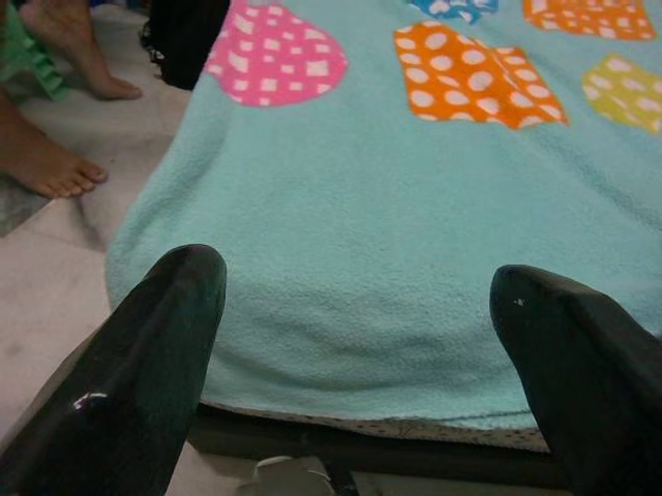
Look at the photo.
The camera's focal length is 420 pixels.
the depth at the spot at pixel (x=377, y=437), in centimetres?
About 37.6 cm.
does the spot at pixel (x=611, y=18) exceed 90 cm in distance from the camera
No.
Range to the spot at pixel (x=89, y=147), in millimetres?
About 842 mm.
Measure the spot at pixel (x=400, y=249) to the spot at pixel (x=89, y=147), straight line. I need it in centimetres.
About 83.5 cm.
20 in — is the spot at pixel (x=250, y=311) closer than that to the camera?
Yes.
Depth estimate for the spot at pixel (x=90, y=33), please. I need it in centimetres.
About 82.9 cm.
